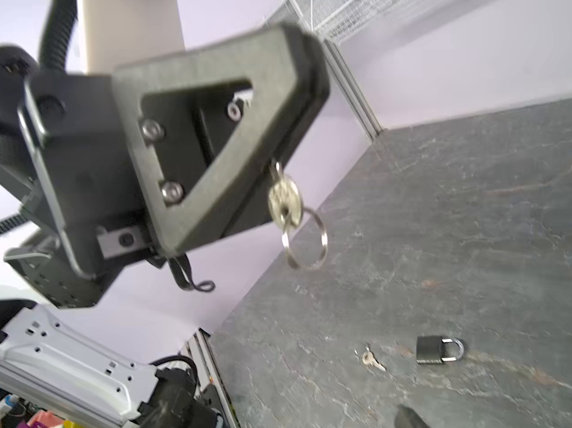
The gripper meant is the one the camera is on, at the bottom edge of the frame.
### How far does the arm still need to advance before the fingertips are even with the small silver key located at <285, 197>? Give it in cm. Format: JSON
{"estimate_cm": 2.8}

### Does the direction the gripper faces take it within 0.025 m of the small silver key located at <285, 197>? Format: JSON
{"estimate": false}

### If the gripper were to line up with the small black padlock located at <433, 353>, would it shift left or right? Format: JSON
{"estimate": "right"}

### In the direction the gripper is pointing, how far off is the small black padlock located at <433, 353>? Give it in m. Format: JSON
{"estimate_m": 0.203}

